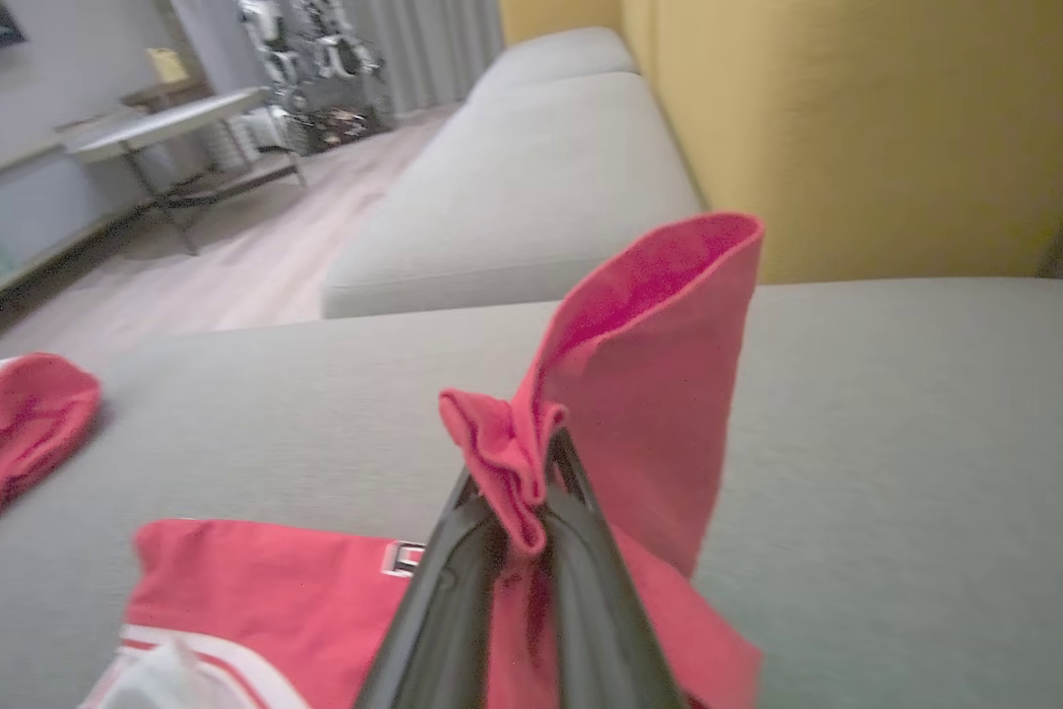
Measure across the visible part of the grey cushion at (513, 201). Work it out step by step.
Physical size ≈ 56.6 cm
Endpoints: (342, 252), (677, 153)
Apparent size = √((677 - 342)² + (252 - 153)²) = 349 px
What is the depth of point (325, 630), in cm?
23.3
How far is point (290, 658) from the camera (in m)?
0.23
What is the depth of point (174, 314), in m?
1.56
